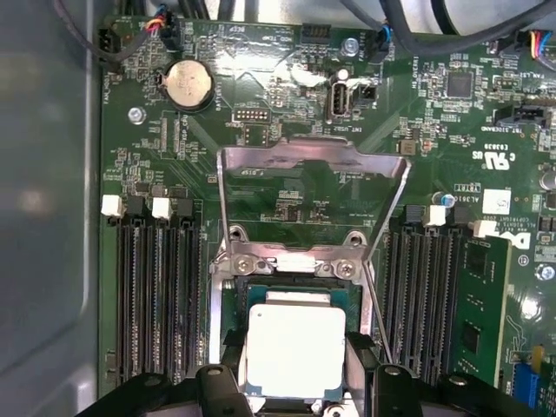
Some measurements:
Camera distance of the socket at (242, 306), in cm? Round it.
The camera is 16 centimetres from the socket at (242, 306).
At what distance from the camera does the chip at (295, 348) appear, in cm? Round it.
Close to 14 centimetres.
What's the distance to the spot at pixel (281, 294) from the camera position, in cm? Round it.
It's about 15 centimetres away.
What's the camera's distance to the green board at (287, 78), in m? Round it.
The green board at (287, 78) sits about 0.16 metres away.
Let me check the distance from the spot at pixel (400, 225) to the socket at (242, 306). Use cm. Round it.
That's roughly 8 centimetres.
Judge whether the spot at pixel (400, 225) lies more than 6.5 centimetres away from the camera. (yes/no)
Yes
